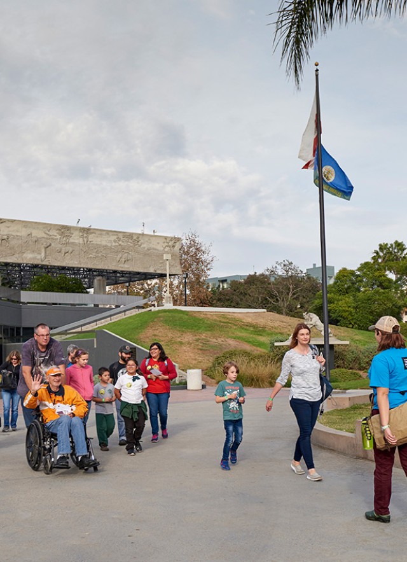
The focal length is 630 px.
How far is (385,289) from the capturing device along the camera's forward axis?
67.1 metres

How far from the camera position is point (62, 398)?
8.39 metres

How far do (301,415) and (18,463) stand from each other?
171 inches

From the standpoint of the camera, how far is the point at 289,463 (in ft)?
28.4

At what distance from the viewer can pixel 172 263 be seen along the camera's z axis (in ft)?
248

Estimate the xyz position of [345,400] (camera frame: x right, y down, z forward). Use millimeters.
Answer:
(3291, 2754, 14492)

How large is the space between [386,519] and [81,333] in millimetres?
39075

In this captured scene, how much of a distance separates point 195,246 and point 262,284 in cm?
963

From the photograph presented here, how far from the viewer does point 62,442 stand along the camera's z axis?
797cm

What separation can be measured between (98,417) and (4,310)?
1381 inches

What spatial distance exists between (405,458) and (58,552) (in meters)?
2.94

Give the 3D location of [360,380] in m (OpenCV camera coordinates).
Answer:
(6.55, 4.15, 26.16)

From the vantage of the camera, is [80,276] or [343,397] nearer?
[343,397]

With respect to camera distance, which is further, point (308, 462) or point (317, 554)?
point (308, 462)

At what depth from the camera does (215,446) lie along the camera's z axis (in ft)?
34.0

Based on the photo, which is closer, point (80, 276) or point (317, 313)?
point (317, 313)

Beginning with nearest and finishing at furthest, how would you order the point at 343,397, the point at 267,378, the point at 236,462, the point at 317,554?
the point at 317,554 < the point at 236,462 < the point at 343,397 < the point at 267,378

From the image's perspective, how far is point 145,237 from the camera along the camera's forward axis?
77.5 metres

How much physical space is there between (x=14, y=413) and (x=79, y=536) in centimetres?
934

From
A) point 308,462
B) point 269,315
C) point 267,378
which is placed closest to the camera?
point 308,462

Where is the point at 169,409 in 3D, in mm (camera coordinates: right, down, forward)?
(-960, 3624, 17656)

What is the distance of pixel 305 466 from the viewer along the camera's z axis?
27.6 feet

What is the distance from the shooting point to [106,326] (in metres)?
49.2
